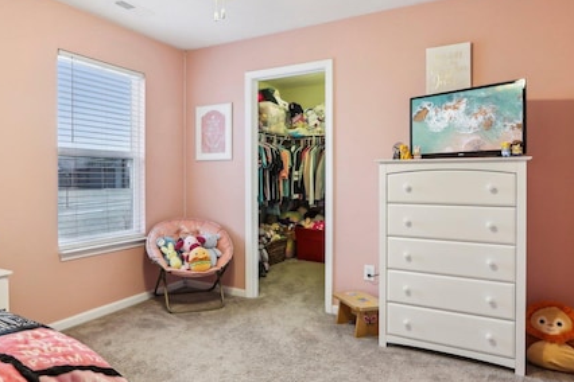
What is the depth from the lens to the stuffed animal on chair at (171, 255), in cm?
358.4
